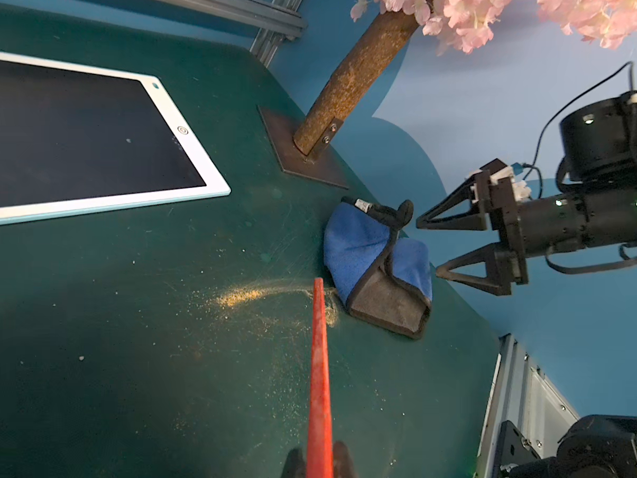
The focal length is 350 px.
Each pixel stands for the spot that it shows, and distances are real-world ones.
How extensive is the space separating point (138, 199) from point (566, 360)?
0.690 meters

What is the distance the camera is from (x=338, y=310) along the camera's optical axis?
410 mm

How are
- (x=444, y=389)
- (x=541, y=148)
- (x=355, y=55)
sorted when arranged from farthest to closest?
(x=541, y=148)
(x=355, y=55)
(x=444, y=389)

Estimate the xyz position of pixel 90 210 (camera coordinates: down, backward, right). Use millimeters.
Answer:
(-22, -295, -191)

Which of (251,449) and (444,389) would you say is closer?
(251,449)

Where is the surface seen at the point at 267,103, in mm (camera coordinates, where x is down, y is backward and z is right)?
(-206, -585, -84)

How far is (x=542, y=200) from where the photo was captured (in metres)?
0.360

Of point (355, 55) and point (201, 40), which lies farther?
point (201, 40)

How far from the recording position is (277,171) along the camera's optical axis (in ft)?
1.617

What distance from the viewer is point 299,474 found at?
77mm

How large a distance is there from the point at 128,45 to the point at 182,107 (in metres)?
0.103

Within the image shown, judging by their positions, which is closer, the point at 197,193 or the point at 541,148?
the point at 197,193

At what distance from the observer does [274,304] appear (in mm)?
357

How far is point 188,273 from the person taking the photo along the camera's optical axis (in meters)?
0.320

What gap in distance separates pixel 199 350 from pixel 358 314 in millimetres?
196

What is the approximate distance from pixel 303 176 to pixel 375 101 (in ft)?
0.738

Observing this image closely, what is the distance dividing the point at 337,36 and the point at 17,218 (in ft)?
1.793

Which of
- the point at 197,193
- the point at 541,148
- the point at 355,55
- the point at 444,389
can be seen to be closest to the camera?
the point at 197,193

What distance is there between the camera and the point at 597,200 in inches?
13.28

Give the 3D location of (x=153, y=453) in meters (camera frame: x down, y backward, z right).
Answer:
(0.132, -0.228, -0.108)

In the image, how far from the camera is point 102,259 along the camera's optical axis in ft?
0.917

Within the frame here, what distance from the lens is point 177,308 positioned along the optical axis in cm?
29.5

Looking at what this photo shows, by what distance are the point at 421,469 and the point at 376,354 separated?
0.373ft
